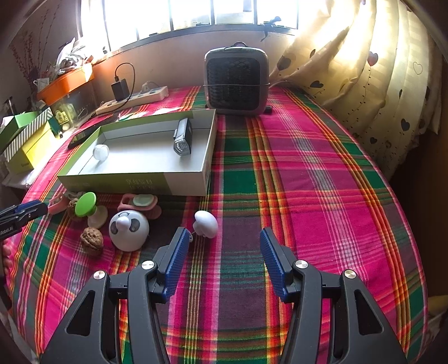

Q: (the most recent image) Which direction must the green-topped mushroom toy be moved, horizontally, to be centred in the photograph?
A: Right.
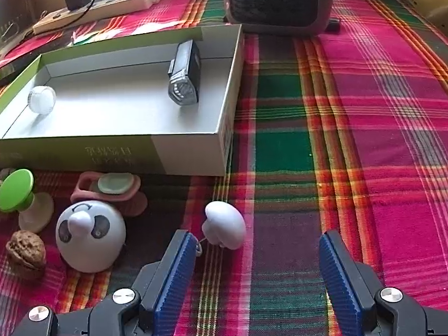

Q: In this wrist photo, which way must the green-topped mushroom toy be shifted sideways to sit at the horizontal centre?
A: Right.
